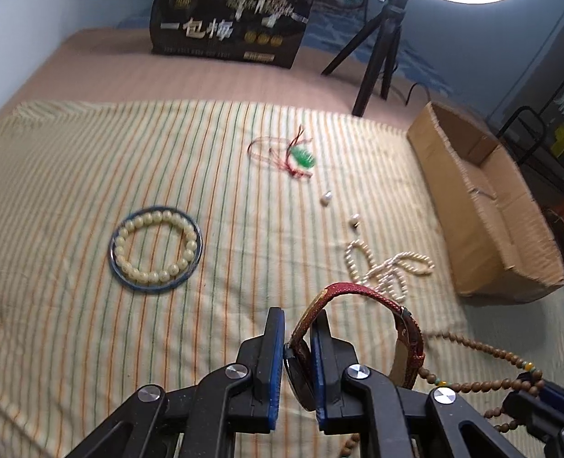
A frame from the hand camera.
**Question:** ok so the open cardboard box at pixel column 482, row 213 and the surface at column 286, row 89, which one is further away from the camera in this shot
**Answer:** the surface at column 286, row 89

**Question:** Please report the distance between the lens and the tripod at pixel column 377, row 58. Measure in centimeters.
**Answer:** 32.3 cm

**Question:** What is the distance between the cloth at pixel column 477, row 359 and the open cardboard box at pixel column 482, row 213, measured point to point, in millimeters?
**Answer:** 135 mm

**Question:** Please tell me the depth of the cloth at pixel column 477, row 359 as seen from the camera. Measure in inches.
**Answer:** 7.6 in

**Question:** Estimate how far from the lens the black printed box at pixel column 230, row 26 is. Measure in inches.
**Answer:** 13.2 in

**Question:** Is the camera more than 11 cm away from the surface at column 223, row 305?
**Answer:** yes

